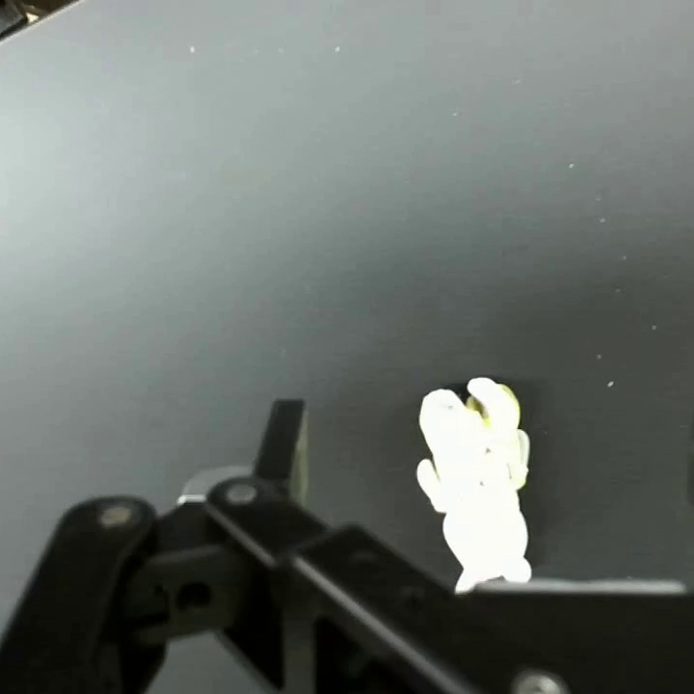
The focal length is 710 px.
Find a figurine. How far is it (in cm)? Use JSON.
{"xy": [472, 473], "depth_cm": 28.0}
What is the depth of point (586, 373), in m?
0.295
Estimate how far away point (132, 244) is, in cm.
28.5
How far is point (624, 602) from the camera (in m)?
0.094
